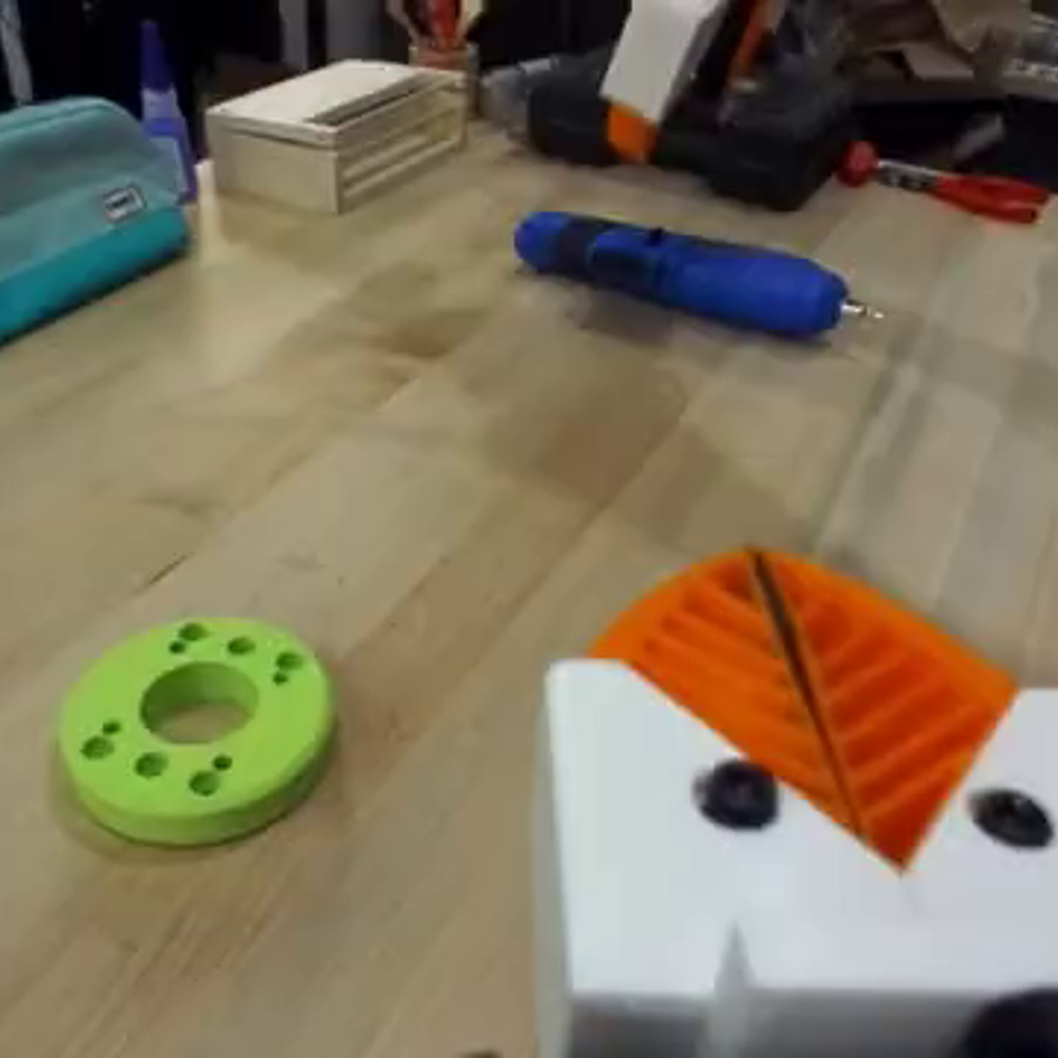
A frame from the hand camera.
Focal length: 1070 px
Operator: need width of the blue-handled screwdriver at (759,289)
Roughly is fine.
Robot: 43 mm.
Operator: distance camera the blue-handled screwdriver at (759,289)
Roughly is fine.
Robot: 616 mm.
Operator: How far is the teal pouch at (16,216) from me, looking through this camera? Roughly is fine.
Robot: 591 mm.
